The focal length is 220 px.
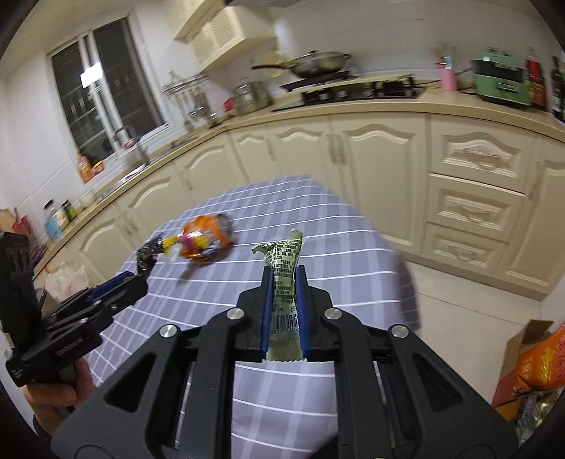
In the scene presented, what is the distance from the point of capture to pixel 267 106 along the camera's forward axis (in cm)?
162.2

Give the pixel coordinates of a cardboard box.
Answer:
[529, 364]

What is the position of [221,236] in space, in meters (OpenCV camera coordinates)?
(-0.101, 0.030, 0.339)

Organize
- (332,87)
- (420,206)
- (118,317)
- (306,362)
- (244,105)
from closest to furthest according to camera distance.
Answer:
1. (306,362)
2. (118,317)
3. (420,206)
4. (332,87)
5. (244,105)

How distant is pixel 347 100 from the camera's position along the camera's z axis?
78.8cm

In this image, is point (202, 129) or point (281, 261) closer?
point (281, 261)

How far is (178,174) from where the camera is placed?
1230 mm

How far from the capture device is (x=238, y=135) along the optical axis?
1.335m

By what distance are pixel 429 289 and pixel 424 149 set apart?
2.140ft

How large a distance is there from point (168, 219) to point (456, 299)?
165.5 centimetres

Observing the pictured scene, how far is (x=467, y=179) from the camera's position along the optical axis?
55.7cm

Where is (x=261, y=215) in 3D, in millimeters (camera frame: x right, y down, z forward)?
(-43, -6, 415)

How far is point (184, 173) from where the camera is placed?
125.4 centimetres

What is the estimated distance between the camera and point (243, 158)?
4.754 ft

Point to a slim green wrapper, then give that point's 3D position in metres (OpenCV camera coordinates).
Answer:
[282, 279], at (-0.001, 0.036, 0.124)

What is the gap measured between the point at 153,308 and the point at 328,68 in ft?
3.965

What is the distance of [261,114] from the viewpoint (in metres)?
1.204

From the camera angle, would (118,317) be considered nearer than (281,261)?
No

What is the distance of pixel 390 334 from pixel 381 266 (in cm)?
18.6
